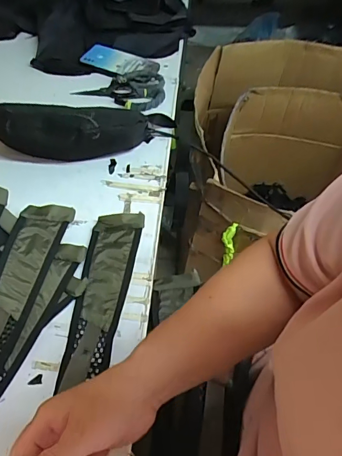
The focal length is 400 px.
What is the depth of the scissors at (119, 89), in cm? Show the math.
Opposite edges: (71, 93), (165, 93)
True size across the line of sight ≈ 18.7 cm
Apparent size = 165 − 71 = 94 px
Depth = focal length × true size ÷ apparent size = 400 × 18.7 ÷ 94 = 79.6 cm
